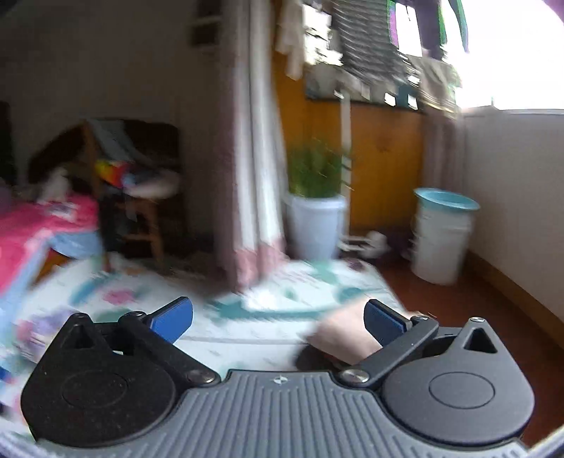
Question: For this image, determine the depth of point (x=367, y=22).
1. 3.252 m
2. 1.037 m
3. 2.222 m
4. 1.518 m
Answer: 2. 1.037 m

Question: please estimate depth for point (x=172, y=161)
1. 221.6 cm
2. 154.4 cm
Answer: 2. 154.4 cm

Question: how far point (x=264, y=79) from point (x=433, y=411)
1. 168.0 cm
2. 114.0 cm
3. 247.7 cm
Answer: 2. 114.0 cm

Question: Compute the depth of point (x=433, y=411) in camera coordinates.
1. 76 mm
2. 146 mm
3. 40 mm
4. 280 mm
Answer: 3. 40 mm

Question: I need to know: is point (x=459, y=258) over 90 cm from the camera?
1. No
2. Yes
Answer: 2. Yes

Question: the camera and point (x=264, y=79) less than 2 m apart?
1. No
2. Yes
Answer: 2. Yes

